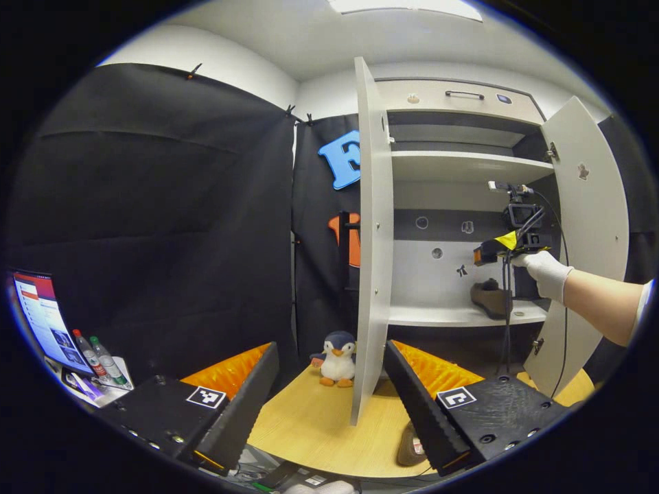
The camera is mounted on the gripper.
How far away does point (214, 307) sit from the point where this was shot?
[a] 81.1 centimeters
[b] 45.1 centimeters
a
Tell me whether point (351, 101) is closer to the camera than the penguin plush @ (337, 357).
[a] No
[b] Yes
a
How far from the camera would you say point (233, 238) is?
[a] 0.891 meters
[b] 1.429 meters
a
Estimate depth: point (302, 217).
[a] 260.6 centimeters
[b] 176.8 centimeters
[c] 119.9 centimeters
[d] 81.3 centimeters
c
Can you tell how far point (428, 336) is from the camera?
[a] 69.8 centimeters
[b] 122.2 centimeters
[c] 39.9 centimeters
a
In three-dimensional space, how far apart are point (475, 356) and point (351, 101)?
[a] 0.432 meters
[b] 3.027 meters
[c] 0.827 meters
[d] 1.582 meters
d
